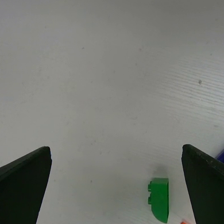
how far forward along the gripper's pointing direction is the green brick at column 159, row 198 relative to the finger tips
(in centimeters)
Roughly 2.3 cm ahead of the tips.
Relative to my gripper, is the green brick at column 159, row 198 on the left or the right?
Looks like right.
